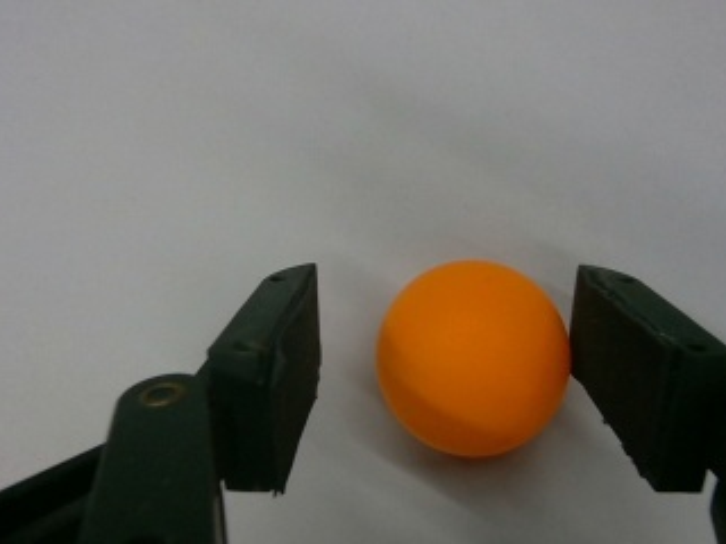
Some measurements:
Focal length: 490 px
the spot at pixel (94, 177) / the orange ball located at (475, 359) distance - 0.119 m
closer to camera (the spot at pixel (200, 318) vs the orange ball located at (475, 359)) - The orange ball located at (475, 359)
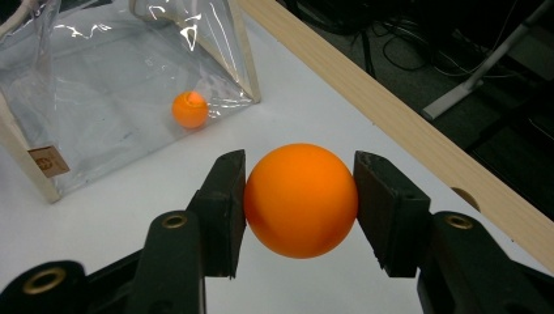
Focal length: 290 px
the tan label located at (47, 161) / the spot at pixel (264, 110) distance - 0.227 m
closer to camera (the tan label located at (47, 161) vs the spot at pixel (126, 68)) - The tan label located at (47, 161)
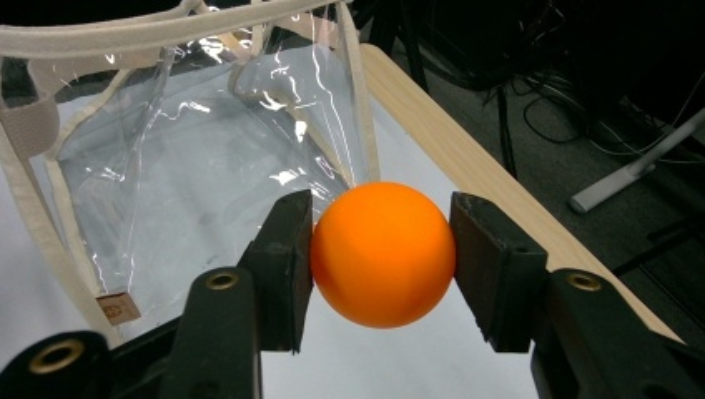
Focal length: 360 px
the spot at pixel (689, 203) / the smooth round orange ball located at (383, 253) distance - 1.870 m
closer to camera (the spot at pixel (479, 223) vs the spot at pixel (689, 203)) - The spot at pixel (479, 223)
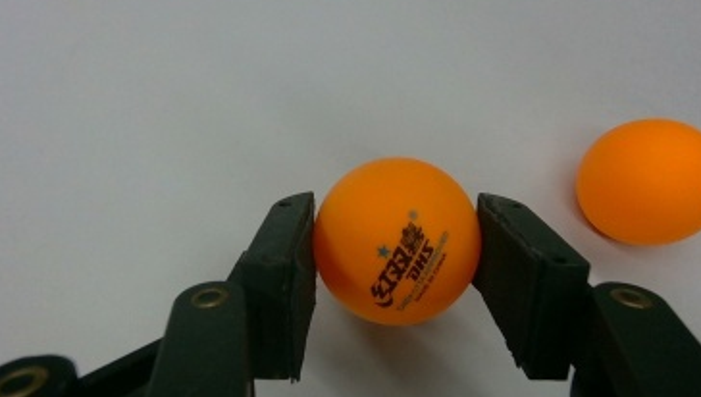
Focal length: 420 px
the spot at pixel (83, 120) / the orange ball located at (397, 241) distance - 0.135 m
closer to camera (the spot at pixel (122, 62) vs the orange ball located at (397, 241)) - The orange ball located at (397, 241)
